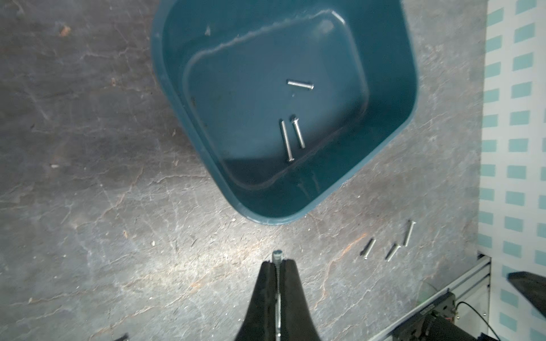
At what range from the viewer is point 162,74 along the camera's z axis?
105 millimetres

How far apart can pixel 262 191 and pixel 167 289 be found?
11.6 cm

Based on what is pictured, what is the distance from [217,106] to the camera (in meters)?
0.176

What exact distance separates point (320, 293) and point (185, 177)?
8.51 inches

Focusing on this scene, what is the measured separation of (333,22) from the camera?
0.232 m

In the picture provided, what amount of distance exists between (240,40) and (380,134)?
16.9 centimetres

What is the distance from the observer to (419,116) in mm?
331

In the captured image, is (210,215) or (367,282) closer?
(210,215)

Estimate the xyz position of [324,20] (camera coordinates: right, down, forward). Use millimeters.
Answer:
(59, -162, 226)

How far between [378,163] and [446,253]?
0.960 ft

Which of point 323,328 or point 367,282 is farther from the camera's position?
point 367,282

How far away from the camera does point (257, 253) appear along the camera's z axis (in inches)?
8.06

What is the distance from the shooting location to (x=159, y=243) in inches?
6.44

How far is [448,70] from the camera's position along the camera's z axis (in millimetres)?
368

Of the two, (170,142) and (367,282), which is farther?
(367,282)

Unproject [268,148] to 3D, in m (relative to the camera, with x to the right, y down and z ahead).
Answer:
(-0.007, -0.017, 0.201)

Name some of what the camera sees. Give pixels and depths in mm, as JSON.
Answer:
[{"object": "desktop", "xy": [88, 148], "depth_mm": 141}, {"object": "screw", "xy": [277, 256], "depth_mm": 95}, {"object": "storage box", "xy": [390, 88], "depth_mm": 242}]

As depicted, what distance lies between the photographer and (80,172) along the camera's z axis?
0.458ft
